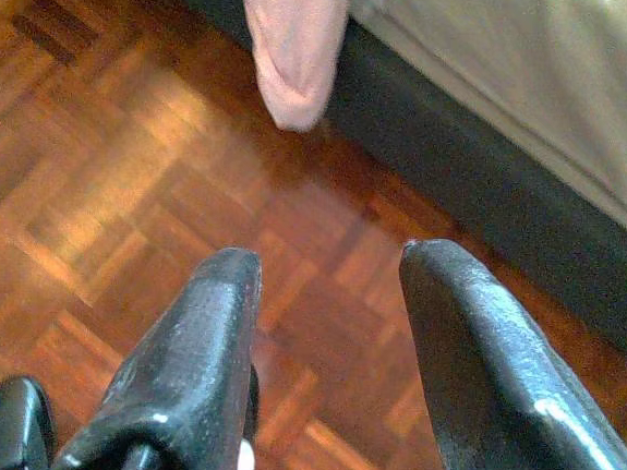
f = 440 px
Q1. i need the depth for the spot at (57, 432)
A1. 61.4 cm

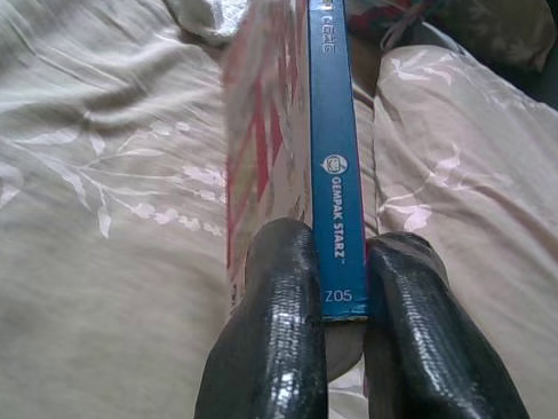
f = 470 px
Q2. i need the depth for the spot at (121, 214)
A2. 31.0 cm

